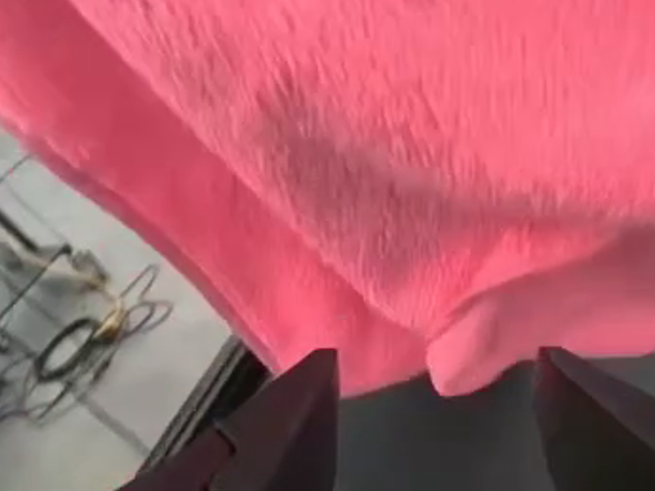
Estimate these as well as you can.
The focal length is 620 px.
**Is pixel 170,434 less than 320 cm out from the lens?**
yes

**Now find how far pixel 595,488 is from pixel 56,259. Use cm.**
314.3 cm

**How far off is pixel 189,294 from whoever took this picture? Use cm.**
239.0 cm

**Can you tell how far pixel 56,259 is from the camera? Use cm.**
295.0 cm

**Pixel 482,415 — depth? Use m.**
0.355 m

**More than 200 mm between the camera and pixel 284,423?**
no

